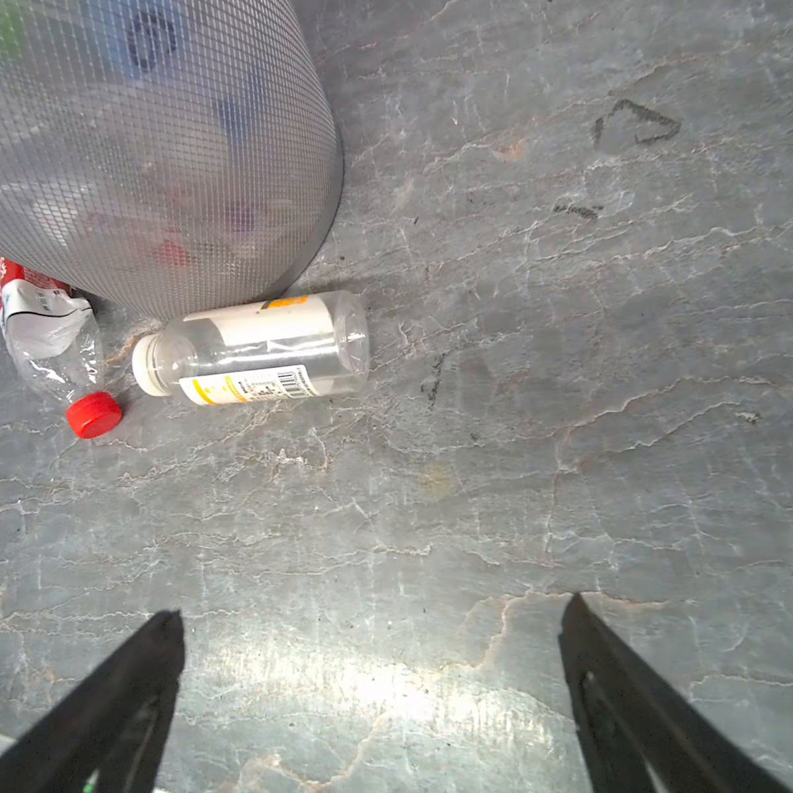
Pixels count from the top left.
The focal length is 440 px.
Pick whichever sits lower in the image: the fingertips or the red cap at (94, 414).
the fingertips
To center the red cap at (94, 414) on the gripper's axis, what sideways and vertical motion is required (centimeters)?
left 19.4 cm / down 7.4 cm
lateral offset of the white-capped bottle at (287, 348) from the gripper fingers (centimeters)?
left 4.5 cm
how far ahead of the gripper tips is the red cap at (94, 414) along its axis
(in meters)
around 0.213 m
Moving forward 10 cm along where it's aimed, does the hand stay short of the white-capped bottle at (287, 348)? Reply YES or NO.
YES
